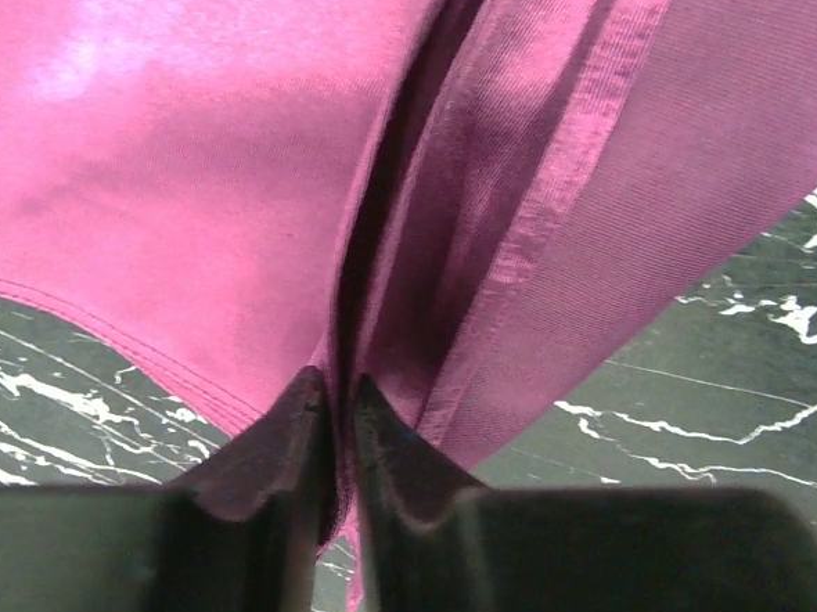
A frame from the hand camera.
(1) the napkin seen at 115,148 less than 2 inches from the end effector fingertips
Return a boolean.
Solution: false
